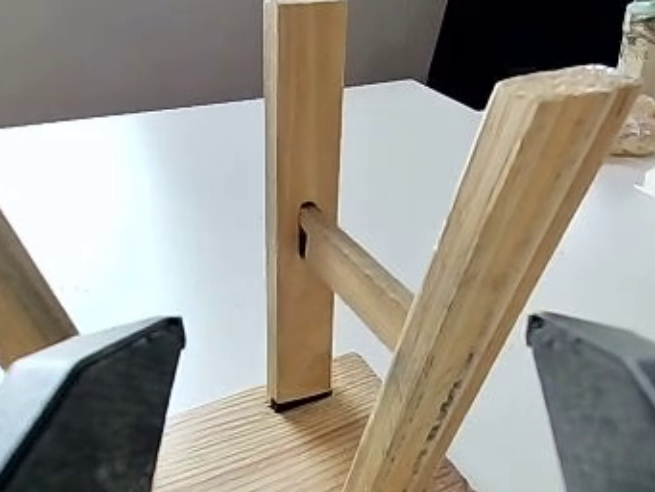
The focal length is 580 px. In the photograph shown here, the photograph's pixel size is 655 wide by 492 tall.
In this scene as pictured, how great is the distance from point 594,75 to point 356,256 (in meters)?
0.114

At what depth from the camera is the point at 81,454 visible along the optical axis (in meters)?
0.071

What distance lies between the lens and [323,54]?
0.805 feet

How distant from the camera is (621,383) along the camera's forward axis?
0.068 m

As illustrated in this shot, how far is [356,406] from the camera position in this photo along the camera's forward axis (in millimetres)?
315

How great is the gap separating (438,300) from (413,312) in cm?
1.3

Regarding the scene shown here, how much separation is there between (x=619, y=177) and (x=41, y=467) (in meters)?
0.672

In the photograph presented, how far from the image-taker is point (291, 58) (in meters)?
0.242

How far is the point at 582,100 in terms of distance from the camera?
13.2 centimetres

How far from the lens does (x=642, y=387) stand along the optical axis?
0.212 feet

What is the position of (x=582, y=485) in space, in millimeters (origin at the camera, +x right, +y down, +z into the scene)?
(37, 35, 79)

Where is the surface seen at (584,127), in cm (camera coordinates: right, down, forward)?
(6.1, -2.8, 13.7)

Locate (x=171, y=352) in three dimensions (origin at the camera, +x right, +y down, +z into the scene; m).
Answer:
(-0.026, 0.018, 0.101)

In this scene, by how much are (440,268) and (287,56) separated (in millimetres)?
122

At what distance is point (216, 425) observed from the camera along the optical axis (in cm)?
31.2

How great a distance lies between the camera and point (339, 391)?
12.91 inches

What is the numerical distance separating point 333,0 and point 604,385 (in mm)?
203

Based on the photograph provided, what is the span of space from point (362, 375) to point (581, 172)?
0.220 metres
